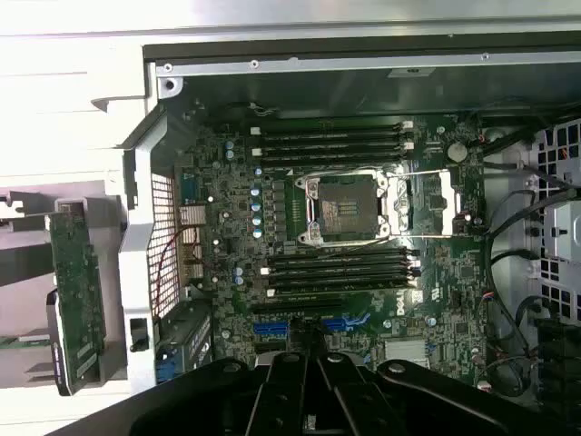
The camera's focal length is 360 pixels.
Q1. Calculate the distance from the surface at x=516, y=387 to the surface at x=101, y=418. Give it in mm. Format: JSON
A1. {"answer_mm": 418}

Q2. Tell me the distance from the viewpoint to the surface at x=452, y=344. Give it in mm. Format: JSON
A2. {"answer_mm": 368}

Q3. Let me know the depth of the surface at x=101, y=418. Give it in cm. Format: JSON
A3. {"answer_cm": 7.5}

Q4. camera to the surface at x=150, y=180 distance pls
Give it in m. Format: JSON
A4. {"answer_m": 0.221}

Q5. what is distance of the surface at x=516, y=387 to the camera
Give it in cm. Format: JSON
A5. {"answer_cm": 36.4}

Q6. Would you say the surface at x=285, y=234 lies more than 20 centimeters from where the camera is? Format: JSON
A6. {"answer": true}

